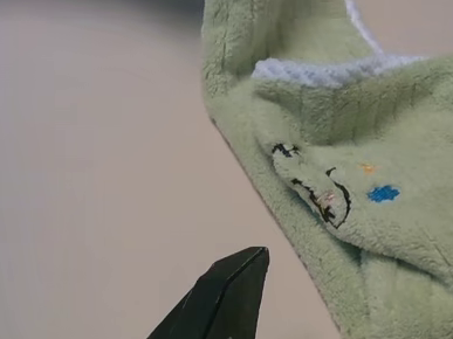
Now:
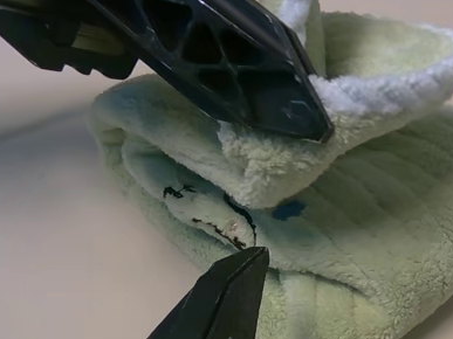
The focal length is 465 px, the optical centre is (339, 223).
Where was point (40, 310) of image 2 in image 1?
[137, 254]
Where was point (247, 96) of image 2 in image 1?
moved
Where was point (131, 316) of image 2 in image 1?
hidden
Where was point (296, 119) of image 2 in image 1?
moved
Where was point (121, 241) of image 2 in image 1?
[216, 204]
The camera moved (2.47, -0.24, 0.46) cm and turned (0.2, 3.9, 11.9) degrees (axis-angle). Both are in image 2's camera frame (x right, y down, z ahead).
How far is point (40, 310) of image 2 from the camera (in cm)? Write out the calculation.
Match in image 1: (137, 254)
Lens distortion: small
With the camera's turn undone = (137, 254) rotated by (-0.2, -3.9, -11.9) degrees = (110, 302)
Shift in x = 110 - 40 = 70 px
Pixels from centre = 110 - 339 = -229 px
Depth = (focal length * move right - pixels from centre * move ahead) / shift = (465 * 2.47 - (-229) * 0.46) / 70 = (1148.55 - (-105.34)) / 70 = 1253.89 / 70 = 17.9 cm
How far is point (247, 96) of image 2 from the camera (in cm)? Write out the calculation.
Match in image 1: it moved, so can't triangulate
Depth by eye ≈ 13.0 cm
